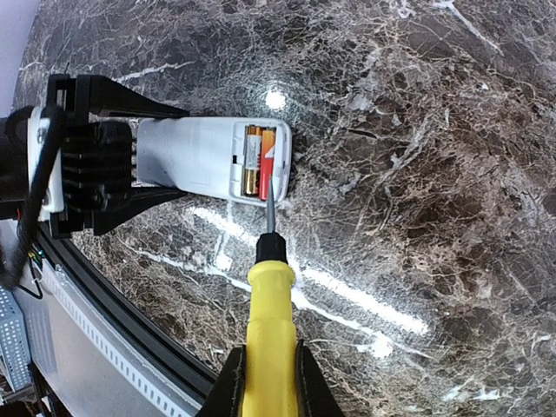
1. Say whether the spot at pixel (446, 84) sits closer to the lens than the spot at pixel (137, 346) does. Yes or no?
Yes.
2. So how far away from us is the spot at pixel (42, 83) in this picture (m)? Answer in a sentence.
I'd say 0.356 m.
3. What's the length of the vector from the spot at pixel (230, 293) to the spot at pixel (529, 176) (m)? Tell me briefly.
Roughly 0.218 m in a straight line.
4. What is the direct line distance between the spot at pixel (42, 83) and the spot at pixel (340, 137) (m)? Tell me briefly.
About 0.479 m.
